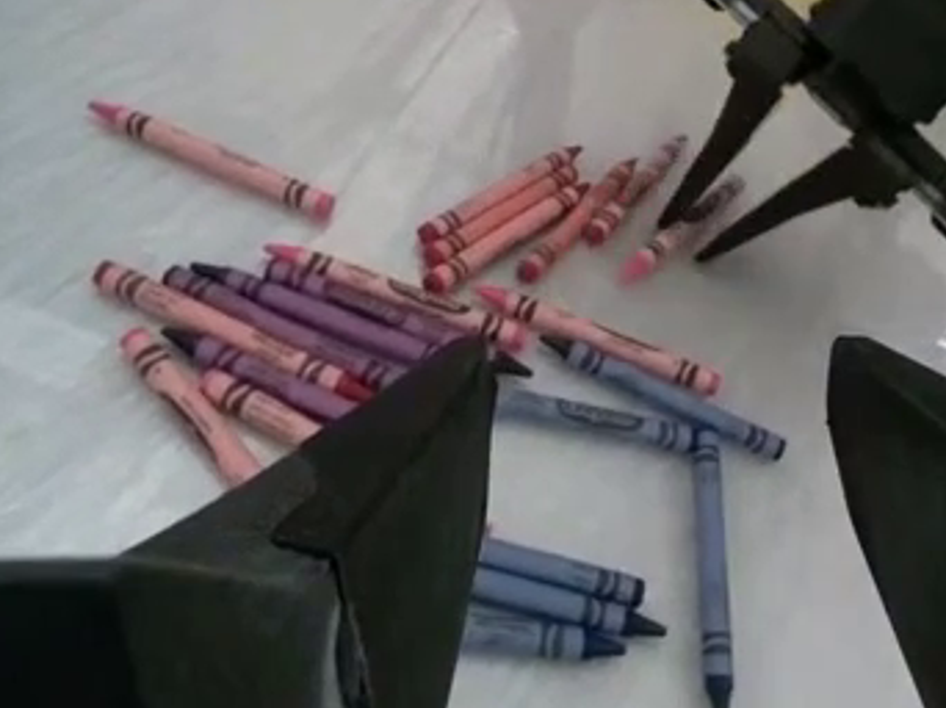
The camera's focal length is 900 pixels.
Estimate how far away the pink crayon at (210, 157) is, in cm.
32.2
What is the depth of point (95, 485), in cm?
23.2
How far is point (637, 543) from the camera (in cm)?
27.1
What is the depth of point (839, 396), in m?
0.103
